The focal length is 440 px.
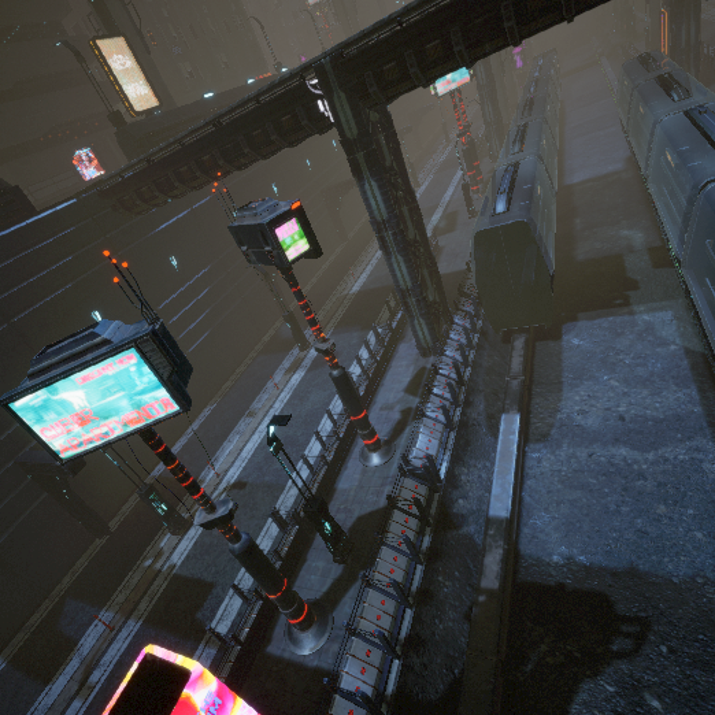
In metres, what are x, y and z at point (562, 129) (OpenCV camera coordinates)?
(20.65, -23.17, 46.58)

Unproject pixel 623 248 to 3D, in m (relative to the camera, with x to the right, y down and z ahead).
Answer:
(13.59, -5.57, 23.64)

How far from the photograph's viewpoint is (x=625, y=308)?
19649mm

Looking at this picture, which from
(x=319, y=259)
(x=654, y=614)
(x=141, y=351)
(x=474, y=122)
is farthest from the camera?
(x=474, y=122)

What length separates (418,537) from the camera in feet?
41.4

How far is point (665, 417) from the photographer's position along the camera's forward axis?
573 inches

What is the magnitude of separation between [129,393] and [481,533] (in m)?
10.9

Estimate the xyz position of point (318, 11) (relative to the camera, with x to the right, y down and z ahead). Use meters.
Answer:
(-6.68, -56.78, 72.73)

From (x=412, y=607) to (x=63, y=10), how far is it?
42.6 metres

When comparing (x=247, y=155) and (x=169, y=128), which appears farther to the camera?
(x=169, y=128)

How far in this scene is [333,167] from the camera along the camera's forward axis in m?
40.2

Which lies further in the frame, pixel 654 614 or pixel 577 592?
pixel 577 592

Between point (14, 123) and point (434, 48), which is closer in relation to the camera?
point (434, 48)

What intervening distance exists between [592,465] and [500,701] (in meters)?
7.28

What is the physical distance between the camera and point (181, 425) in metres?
22.9

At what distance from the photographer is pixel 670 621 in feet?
33.4

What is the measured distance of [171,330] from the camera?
900 inches

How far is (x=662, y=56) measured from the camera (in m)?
46.3

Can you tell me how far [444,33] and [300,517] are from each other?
15.1m

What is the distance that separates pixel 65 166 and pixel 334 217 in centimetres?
2053

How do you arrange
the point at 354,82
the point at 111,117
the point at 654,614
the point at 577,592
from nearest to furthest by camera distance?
the point at 654,614
the point at 577,592
the point at 354,82
the point at 111,117

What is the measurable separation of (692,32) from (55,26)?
150ft

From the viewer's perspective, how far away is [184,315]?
23.5 metres
